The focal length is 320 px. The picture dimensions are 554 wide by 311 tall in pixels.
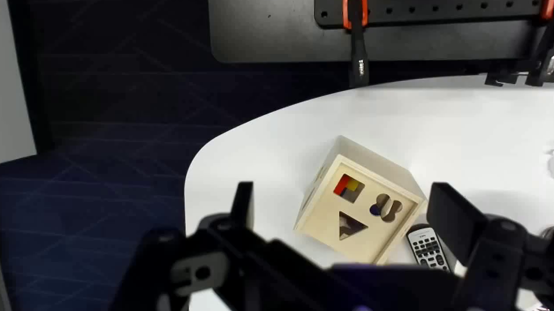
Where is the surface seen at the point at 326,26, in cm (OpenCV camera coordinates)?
(7.9, -20.6, 51.8)

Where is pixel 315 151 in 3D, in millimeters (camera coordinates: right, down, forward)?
(72, -7, 605)

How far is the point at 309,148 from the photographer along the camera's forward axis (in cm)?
60.6

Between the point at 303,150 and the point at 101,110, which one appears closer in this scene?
the point at 303,150

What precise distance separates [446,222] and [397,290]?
0.224ft

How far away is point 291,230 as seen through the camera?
65.2 cm

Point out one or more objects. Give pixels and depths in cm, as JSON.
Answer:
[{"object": "remote", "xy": [427, 246], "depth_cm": 57.9}]

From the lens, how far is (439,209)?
0.147m

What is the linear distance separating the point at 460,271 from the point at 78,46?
1662 millimetres

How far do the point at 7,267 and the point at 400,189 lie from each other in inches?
92.13

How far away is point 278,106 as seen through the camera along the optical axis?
136.3 centimetres

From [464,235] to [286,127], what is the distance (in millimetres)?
488

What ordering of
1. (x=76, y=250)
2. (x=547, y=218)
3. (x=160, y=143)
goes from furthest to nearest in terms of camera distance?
(x=76, y=250) → (x=160, y=143) → (x=547, y=218)

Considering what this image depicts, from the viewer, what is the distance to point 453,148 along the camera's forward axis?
1.817 ft

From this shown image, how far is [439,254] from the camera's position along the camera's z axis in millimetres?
574

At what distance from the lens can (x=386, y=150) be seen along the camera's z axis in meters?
0.578

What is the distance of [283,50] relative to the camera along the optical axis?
0.549m

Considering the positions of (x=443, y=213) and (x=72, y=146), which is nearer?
(x=443, y=213)
